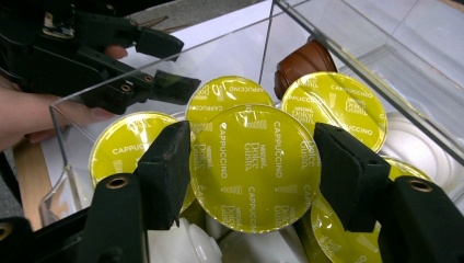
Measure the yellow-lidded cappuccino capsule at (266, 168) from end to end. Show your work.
Physical size ≈ 4.5 cm
Endpoints: (190, 168), (320, 168)
Apparent size = 320 - 190 = 130 px
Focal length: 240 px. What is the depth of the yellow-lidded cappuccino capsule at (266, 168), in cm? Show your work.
Distance = focal length * physical size / apparent size = 240 * 4.5 / 130 = 8.3 cm
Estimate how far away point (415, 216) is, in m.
0.054
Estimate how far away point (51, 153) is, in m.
0.207
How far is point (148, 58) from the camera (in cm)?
26.1
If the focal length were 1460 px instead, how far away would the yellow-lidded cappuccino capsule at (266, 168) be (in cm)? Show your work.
Distance = focal length * physical size / apparent size = 1460 * 4.5 / 130 = 50.5 cm
